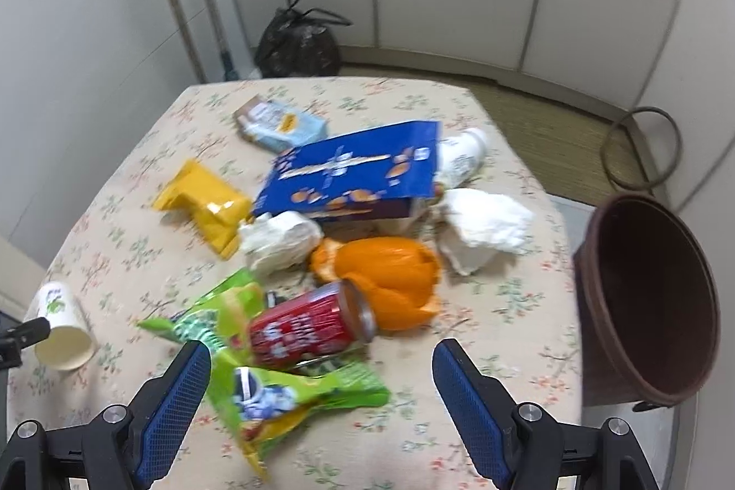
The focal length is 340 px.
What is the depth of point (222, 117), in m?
0.44
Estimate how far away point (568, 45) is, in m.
0.58
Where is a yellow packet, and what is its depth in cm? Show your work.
Pixel: (206, 202)
Edge pixels: (195, 226), (227, 182)
Apparent span = sqrt((227 - 195)^2 + (226 - 182)^2) = 54 px
Physical span ≈ 5.7 cm
Depth = focal length * physical span / apparent span = 340 * 5.7 / 54 = 35.9 cm
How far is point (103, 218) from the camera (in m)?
0.39
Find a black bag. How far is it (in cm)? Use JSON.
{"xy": [300, 39], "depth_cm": 67.1}
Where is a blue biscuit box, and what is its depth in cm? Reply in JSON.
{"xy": [353, 177], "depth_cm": 28.3}
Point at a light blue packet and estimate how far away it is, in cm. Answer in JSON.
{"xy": [278, 124], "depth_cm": 39.6}
